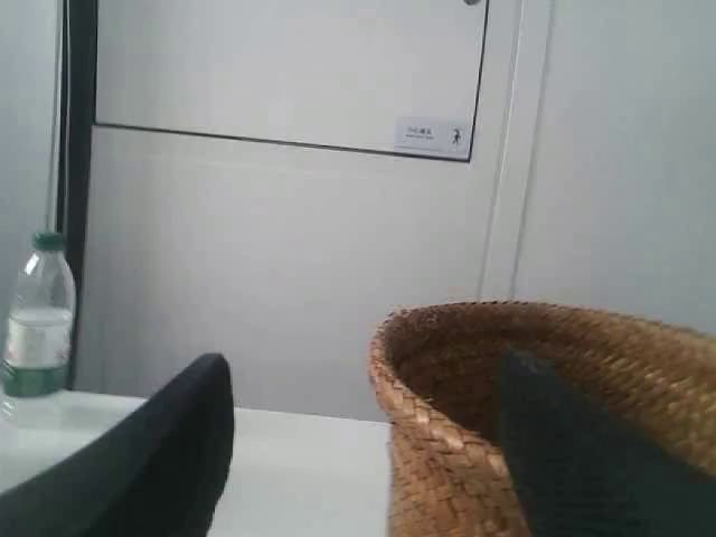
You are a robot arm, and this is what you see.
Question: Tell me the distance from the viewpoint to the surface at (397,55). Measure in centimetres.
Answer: around 94.0 centimetres

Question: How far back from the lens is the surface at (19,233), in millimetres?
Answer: around 962 millimetres

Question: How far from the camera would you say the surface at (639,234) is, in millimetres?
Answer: around 940 millimetres

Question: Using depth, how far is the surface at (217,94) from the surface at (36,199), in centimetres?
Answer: around 35.8 centimetres

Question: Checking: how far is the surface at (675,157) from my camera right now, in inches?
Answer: around 36.4 inches

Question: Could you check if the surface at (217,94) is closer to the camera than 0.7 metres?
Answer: no

